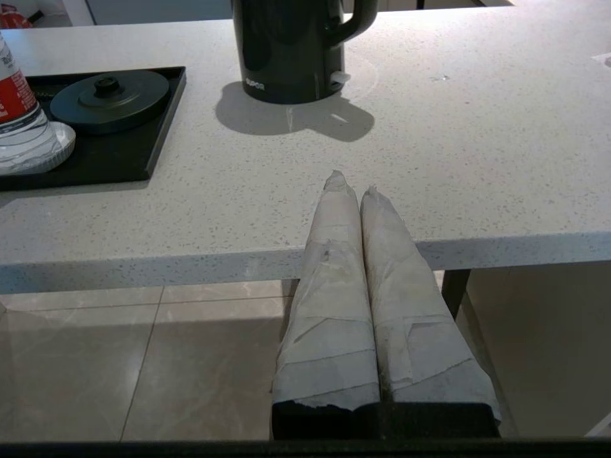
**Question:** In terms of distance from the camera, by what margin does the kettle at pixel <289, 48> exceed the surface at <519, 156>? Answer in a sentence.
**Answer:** The depth of the kettle at pixel <289, 48> exceeds that of the surface at <519, 156> by 6.7 centimetres.

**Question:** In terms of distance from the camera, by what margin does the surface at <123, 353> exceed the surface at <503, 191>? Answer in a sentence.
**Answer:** The depth of the surface at <123, 353> exceeds that of the surface at <503, 191> by 91.3 centimetres.

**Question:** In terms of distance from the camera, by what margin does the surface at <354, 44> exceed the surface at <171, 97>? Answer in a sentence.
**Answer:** The depth of the surface at <354, 44> exceeds that of the surface at <171, 97> by 11.7 centimetres.

